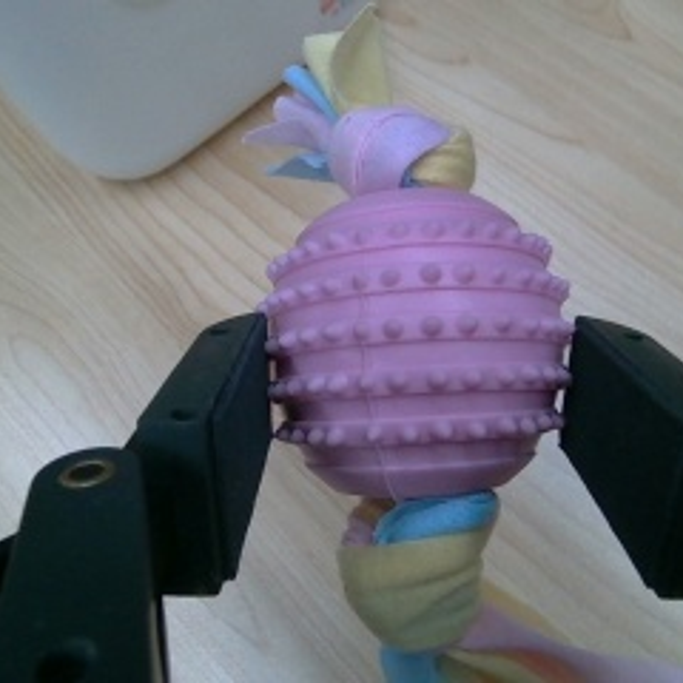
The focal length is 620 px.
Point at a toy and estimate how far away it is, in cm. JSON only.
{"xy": [422, 331], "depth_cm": 8.9}
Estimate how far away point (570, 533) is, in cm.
21.4
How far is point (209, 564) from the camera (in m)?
0.08
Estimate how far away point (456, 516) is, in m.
0.09
